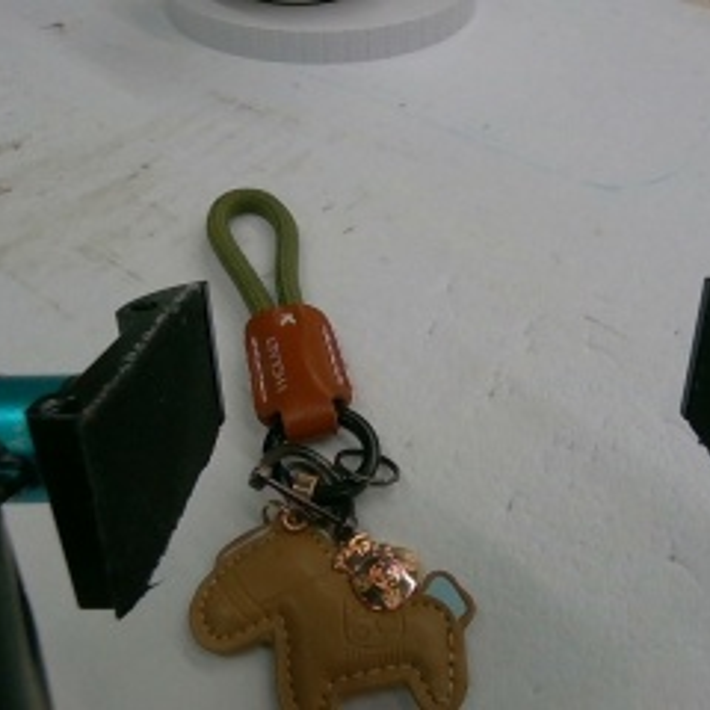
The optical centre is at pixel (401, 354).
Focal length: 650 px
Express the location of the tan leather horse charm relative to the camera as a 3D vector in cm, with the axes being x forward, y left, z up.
[12.4, 2.5, -4.7]
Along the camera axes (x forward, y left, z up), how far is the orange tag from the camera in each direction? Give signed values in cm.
[15.5, 2.4, -0.7]
